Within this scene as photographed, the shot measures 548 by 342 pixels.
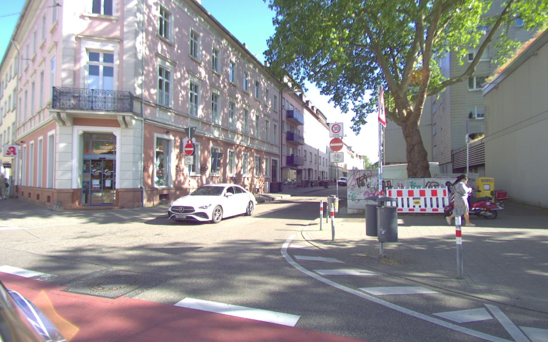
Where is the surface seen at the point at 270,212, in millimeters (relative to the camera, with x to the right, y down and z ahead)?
(-181, 2040, 14991)

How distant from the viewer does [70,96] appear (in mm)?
12884

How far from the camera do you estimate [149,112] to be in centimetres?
1520

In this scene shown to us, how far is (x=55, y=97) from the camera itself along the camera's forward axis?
12792 millimetres

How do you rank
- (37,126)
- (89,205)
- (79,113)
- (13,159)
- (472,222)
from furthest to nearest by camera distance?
(13,159) → (37,126) → (89,205) → (79,113) → (472,222)

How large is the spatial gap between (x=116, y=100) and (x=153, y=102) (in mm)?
1872

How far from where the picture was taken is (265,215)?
13562mm

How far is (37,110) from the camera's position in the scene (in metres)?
17.4

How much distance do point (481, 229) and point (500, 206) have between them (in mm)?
2369

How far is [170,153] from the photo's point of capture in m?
16.7

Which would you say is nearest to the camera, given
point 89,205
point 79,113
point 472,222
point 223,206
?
point 472,222

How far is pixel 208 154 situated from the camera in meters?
20.3

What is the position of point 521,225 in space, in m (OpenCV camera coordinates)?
(7.21, 1.54, 8.77)

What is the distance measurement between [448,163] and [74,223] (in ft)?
107

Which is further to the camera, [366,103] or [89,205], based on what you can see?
[366,103]

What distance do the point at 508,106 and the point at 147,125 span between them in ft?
62.4

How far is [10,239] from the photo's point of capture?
779 cm

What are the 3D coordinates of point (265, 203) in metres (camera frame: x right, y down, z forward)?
(-0.61, 2.31, 22.02)

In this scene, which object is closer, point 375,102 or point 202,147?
point 202,147

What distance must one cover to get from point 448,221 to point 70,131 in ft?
50.8

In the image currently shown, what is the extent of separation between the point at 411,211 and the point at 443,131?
25.7 metres

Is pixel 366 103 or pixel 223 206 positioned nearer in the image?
pixel 223 206

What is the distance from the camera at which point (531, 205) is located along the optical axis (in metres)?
13.8
